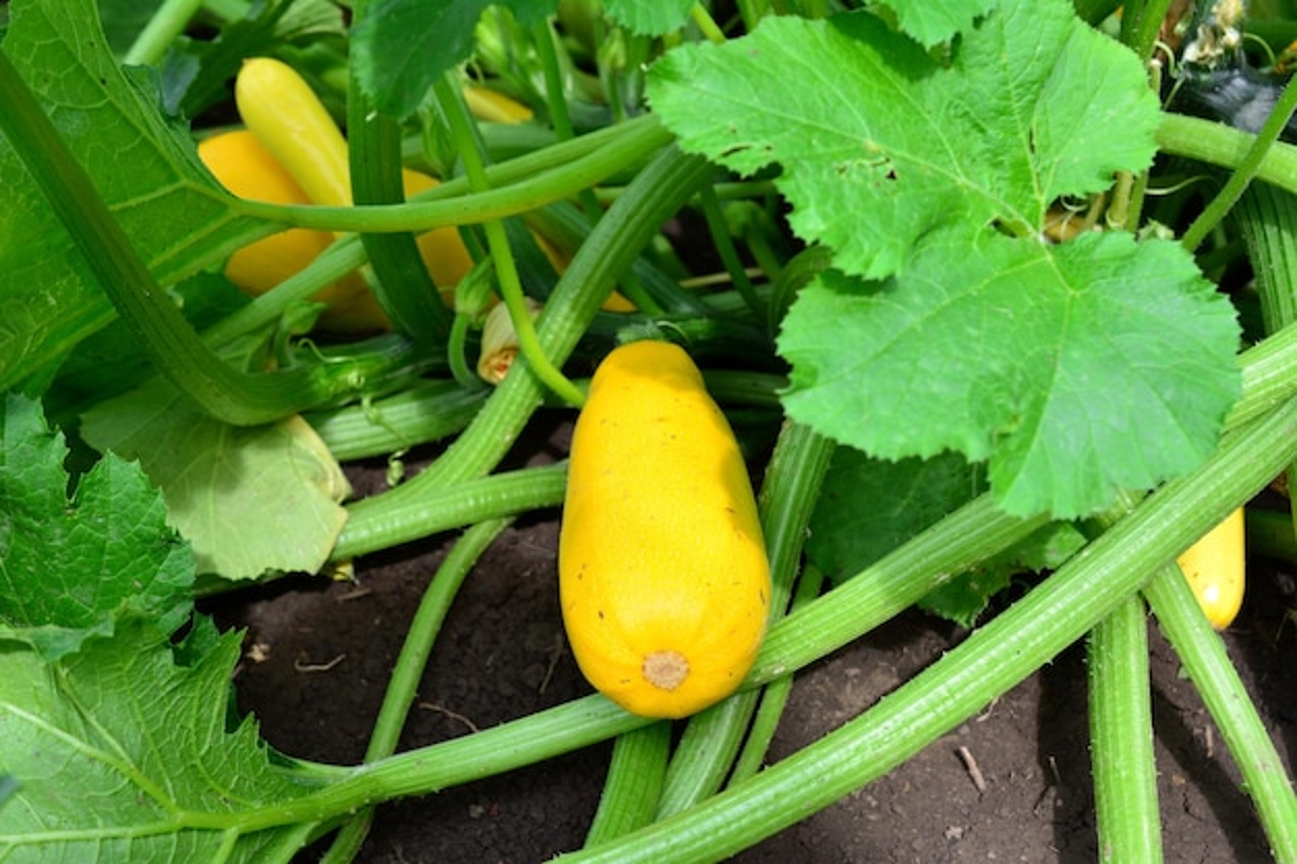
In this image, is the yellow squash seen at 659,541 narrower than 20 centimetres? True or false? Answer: true
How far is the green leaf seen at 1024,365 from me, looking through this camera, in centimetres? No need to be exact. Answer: 94 centimetres
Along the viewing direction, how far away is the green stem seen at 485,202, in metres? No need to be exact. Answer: 1.09 metres
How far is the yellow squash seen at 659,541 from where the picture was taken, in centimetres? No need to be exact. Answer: 103 centimetres
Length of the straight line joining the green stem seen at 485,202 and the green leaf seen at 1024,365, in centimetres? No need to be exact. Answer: 30 centimetres
